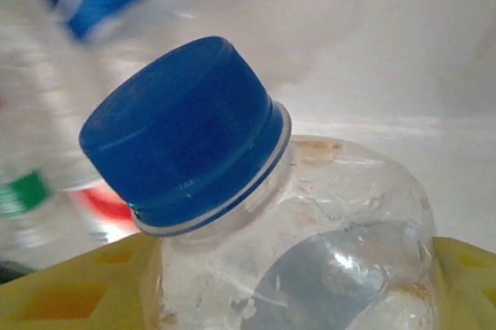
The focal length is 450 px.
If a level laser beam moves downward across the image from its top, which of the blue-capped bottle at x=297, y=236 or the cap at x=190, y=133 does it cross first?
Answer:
the cap
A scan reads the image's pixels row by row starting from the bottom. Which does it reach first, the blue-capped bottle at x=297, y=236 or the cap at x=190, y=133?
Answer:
the blue-capped bottle
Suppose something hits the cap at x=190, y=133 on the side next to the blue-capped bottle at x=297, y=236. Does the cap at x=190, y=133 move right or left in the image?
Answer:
left
